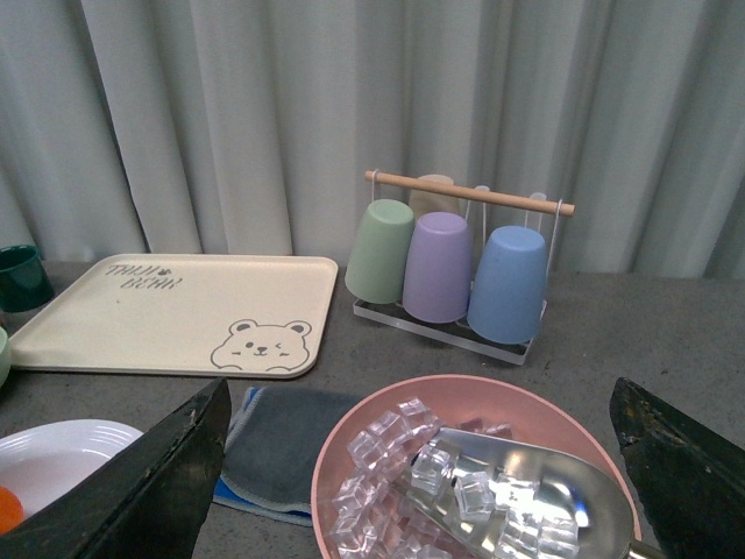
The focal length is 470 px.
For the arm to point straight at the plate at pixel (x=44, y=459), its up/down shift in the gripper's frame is 10.4 inches down.
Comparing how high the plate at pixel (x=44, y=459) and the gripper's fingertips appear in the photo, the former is lower.
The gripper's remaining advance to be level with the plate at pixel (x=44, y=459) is 7.7 inches.
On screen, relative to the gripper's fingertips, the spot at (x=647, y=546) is lower.
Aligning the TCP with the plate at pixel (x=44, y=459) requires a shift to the left.
